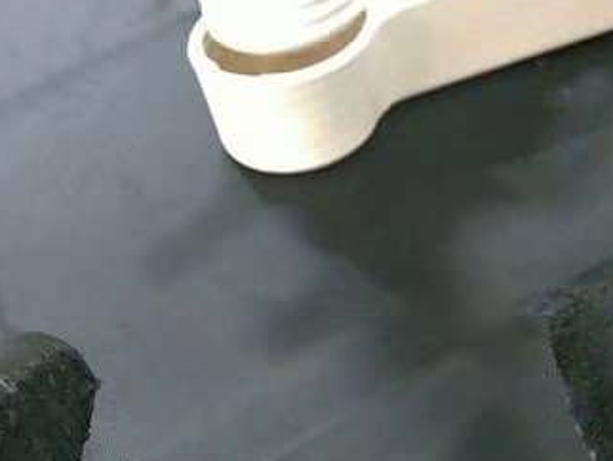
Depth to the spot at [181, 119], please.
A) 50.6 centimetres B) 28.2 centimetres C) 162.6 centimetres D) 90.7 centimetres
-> B
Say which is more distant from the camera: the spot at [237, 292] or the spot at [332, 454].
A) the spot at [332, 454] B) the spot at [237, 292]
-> B
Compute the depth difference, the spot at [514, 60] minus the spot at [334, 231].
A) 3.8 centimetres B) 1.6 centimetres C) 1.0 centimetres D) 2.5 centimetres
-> A
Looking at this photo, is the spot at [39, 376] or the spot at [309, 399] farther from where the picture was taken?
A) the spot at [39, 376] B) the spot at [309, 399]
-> B
